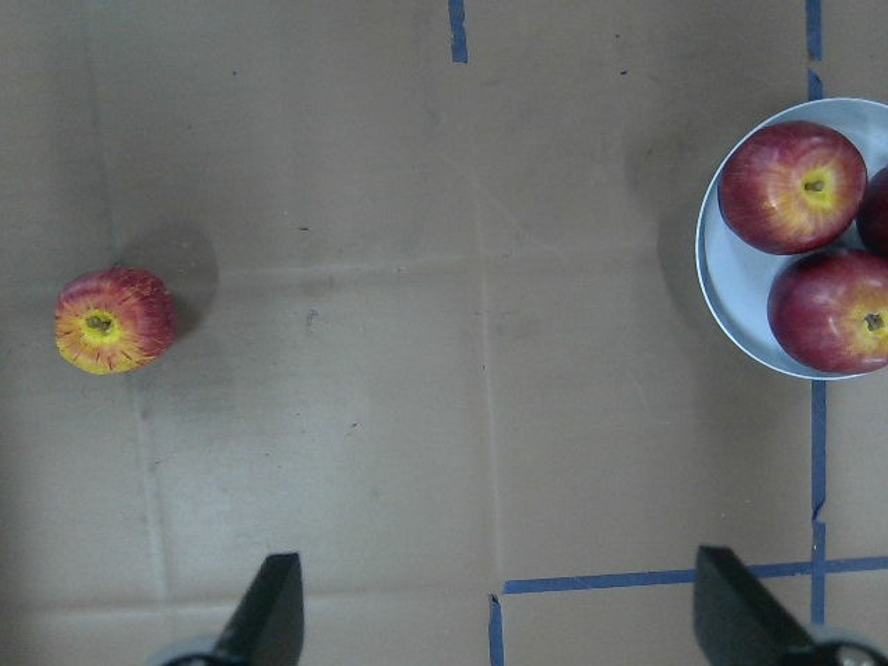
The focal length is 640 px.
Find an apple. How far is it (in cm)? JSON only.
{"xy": [794, 181], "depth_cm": 36.4}
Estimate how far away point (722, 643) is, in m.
0.13
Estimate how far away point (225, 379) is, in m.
0.46
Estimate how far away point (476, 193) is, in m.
0.44
